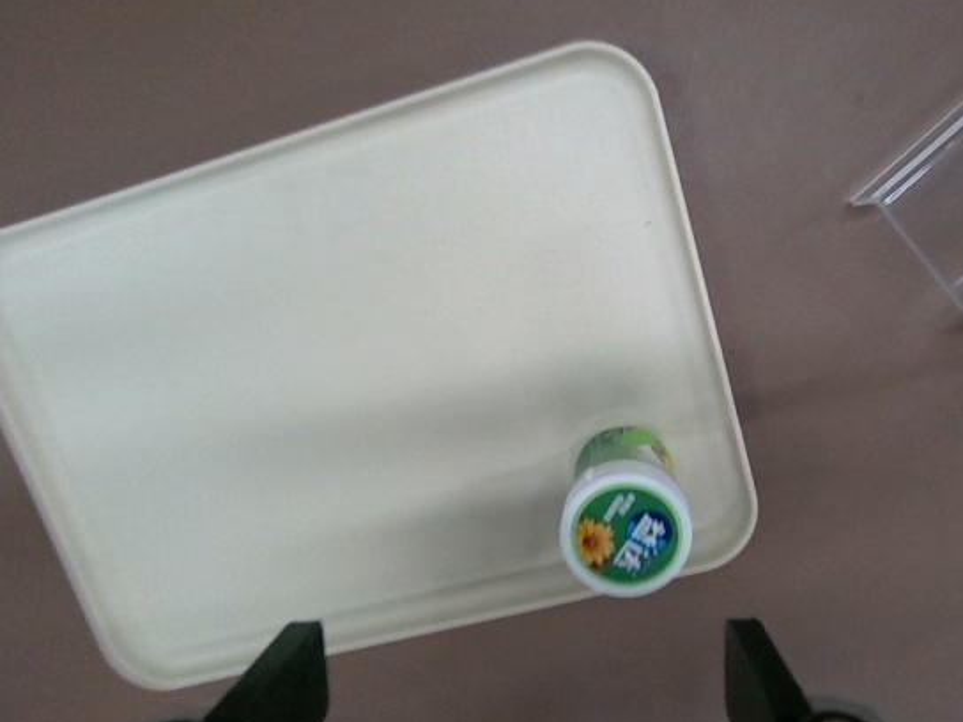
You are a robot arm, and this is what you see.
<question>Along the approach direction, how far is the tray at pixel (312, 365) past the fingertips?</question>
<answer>212 mm</answer>
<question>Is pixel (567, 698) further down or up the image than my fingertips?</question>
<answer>Down</answer>
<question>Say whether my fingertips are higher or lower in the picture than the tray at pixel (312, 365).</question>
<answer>Lower</answer>
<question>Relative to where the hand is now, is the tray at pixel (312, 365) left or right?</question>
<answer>Left</answer>
